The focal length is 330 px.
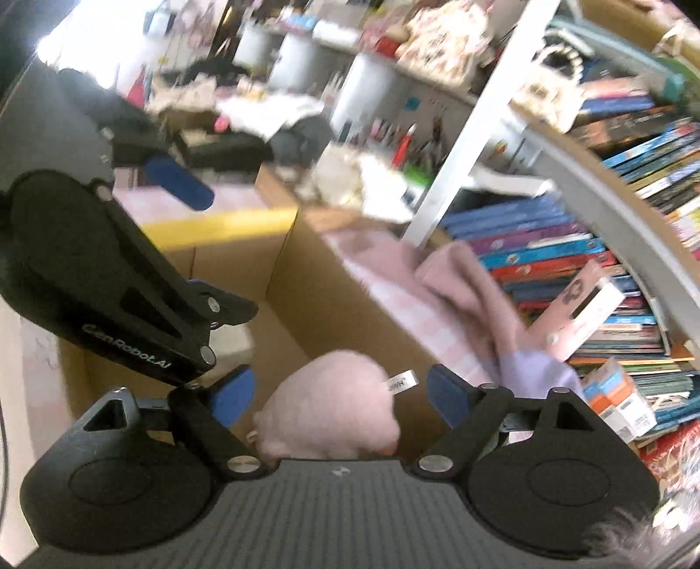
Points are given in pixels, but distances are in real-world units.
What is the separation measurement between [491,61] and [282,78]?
76.9 centimetres

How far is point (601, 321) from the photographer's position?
0.363 meters

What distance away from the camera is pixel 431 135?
770 millimetres

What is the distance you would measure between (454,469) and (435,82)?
654 mm

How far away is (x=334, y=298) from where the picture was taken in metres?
0.270

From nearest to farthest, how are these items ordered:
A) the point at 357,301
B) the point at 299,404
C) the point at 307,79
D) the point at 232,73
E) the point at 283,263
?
the point at 299,404 → the point at 357,301 → the point at 283,263 → the point at 232,73 → the point at 307,79

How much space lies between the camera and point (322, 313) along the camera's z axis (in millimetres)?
284

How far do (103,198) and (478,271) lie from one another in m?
0.460

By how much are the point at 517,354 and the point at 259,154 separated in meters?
0.602

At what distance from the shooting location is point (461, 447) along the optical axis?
61 mm

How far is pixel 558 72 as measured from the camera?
338 millimetres

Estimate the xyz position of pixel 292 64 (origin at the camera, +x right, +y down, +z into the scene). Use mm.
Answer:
(-162, -783, 924)

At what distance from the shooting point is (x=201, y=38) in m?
1.681

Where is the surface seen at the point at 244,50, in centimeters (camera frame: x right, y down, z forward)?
(-40.3, -102.2, 106.7)

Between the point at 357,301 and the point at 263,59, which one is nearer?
the point at 357,301

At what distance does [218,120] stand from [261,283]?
20.52 inches

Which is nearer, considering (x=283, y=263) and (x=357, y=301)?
(x=357, y=301)

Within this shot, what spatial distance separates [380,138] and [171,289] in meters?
0.796

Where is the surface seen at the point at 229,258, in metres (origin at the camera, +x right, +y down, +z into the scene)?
(-0.097, -0.029, 0.275)

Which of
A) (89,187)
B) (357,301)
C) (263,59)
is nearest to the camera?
(89,187)

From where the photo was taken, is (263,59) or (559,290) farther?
(263,59)

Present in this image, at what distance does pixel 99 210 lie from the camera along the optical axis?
0.251ft

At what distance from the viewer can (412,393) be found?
0.726 feet
